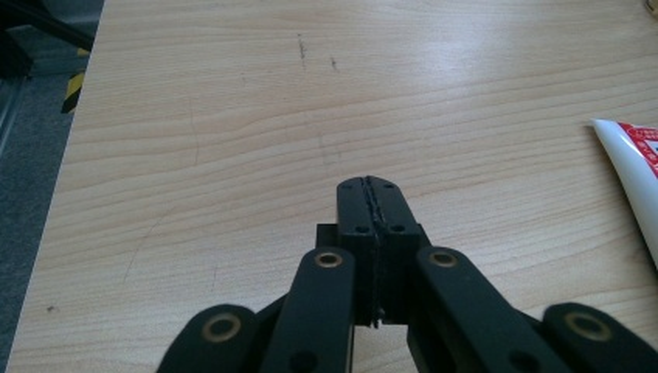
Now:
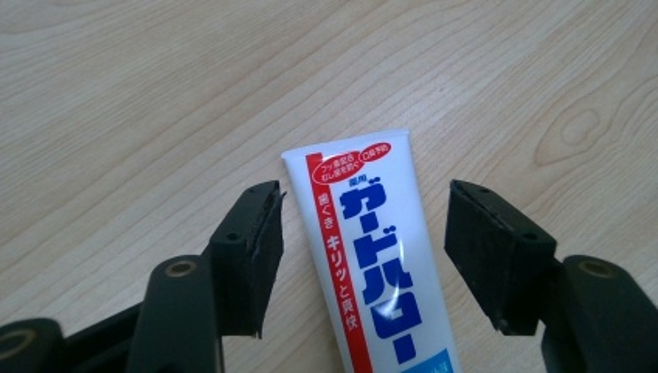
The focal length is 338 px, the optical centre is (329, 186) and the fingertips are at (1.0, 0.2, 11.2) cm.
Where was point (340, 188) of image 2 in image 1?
[655, 145]
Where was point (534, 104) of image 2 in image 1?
out of view
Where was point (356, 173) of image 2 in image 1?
out of view
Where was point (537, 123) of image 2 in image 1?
out of view
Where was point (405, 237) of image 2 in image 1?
out of view
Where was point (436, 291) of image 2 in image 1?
out of view
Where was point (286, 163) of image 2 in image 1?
[596, 124]
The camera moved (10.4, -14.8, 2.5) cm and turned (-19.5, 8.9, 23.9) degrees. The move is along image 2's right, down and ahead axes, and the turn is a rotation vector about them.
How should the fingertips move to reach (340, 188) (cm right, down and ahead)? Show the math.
Match in image 1: (655, 145)
Lens distortion: small
With the camera's turn undone = (655, 145) rotated by (19.5, -8.9, -23.9) degrees = (543, -95)
Shift in y = -95 − 188 = -283 px
Pixels from centre = -95 − 186 = -281 px
Depth = (focal length × move down − pixels from centre × move ahead) / shift = (338 × (-14.8) − (-281) × 2.5) / (-283) = (-5002.4 − (-702.5)) / (-283) = -4299.9 / (-283) = 15.2 cm
Right of the camera = (x − centre x) × depth / focal length = (340 − 329) × 15.2 / 338 = 0.5 cm
Down from the camera = (y − centre y) × depth / focal length = (188 − 186) × 15.2 / 338 = 0.1 cm
Offset = (right, down, depth) − fingertips = (0.5, 0.1, 15.2) − (1.0, 0.2, 11.2) = (-0.5, -0.1, 4.0) cm
Between the fingers? no
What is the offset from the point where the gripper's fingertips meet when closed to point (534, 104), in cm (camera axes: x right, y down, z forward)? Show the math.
Match in image 1: out of view, so can't triangulate
Depth by eye ≈ 17.3 cm
Right of the camera = (x − centre x) × depth / focal length = (534 − 329) × 17.3 / 338 = 10.5 cm
Down from the camera = (y − centre y) × depth / focal length = (104 − 186) × 17.3 / 338 = -4.2 cm
Offset = (right, down, depth) − fingertips = (10.5, -4.2, 17.3) − (1.0, 0.2, 11.2) = (9.5, -4.4, 6.1) cm
Between the fingers? no
